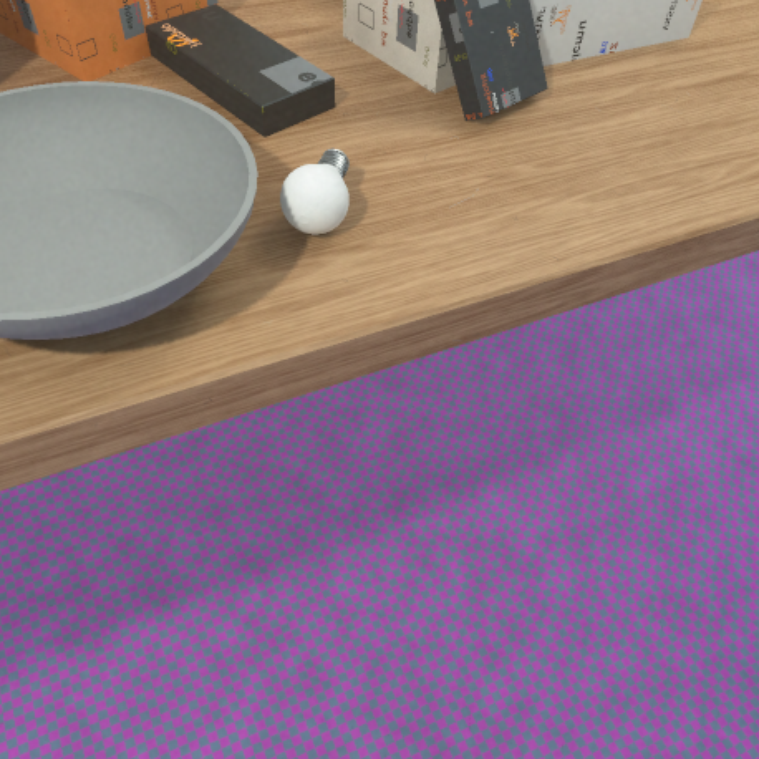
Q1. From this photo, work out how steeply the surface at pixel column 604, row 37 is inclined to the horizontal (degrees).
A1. 90 degrees

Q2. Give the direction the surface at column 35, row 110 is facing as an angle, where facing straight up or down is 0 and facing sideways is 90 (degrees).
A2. 66 degrees

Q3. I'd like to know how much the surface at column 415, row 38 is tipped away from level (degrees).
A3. 90 degrees

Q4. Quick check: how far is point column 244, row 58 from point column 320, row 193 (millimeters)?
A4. 138 mm

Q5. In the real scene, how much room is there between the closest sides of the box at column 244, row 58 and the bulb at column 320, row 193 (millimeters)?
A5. 50 mm

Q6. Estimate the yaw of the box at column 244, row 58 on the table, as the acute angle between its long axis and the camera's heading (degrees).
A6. 46 degrees

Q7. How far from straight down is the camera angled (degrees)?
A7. 40 degrees

